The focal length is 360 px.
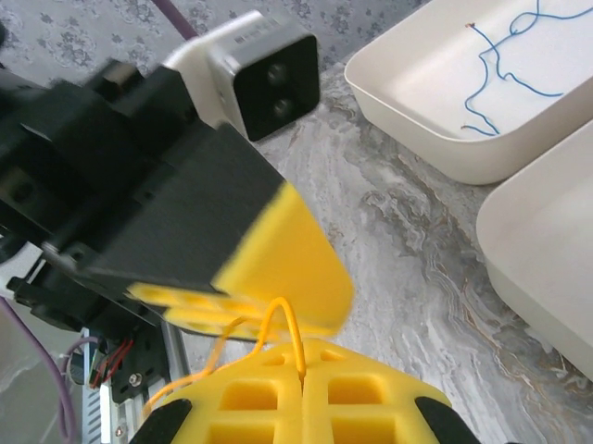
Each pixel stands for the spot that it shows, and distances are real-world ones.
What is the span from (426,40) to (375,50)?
8.2cm

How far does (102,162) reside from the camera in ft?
0.340

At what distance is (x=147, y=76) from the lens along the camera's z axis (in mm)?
113

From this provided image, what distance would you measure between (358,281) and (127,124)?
0.298 meters

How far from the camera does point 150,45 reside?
564mm

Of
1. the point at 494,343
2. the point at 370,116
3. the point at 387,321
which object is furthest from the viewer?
the point at 370,116

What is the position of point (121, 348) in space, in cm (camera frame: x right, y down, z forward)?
(-21.1, 15.1, 43.1)

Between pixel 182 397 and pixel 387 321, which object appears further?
pixel 387 321

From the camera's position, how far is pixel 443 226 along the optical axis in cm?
36.4

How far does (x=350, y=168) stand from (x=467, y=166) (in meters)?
0.155

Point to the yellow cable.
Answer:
(296, 339)

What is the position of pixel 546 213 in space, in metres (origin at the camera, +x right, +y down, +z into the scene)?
(0.218, -0.008, 0.314)

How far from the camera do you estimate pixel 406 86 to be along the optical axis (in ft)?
1.687

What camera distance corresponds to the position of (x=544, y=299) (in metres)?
0.284

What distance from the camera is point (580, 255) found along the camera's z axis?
0.292 metres

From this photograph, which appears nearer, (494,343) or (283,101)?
(283,101)

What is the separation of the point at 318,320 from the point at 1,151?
92 millimetres

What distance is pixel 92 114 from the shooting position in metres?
0.097
